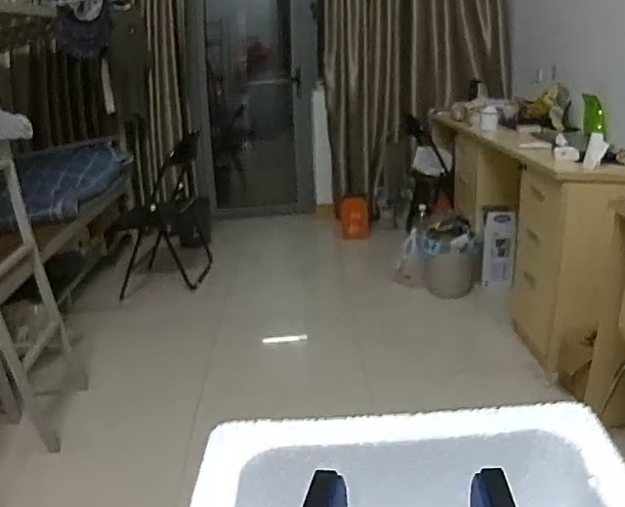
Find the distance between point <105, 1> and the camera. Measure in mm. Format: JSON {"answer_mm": 2481}
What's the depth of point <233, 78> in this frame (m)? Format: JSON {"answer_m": 3.613}
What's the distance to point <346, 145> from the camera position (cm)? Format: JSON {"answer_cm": 356.6}
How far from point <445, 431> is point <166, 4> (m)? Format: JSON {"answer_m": 3.640}
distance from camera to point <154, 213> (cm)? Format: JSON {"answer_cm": 286.6}
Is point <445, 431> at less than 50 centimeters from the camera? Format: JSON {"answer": true}
